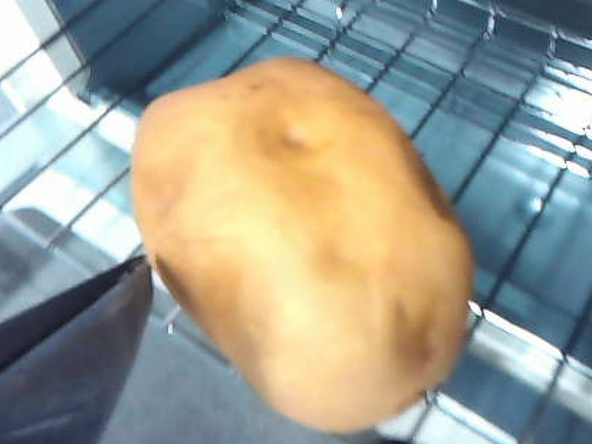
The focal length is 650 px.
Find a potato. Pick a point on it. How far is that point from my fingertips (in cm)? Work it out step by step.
Where the fingertips would meet: at (385, 272), depth ≈ 13.4 cm
Potato: at (299, 227), depth ≈ 11.2 cm
Ahead = object depth − fingertip depth = 11.2 − 13.4 = -2.2 cm
Right of the fingertips ≈ -1.5 cm
Down from the fingertips ≈ -1.2 cm
Distance = √(ahead² + right² + down²) = √((-2.2)² + (-1.5)² + (-1.2)²) = 2.9 cm
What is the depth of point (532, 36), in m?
0.310
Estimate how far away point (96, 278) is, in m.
0.092
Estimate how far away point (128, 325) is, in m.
0.091
